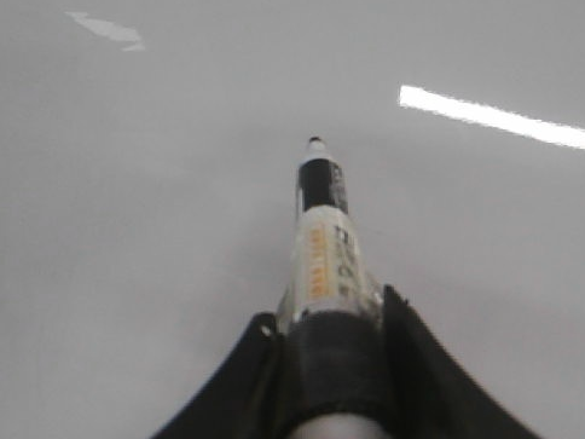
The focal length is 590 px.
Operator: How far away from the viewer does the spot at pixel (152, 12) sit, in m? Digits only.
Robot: 0.260
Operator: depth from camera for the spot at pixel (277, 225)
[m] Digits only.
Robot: 0.259
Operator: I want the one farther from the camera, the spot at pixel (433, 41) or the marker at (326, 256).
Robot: spot at pixel (433, 41)
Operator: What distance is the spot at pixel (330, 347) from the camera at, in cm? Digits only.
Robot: 9.8
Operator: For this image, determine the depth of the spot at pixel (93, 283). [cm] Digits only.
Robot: 28.2
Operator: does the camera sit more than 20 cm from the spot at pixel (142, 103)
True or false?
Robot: true
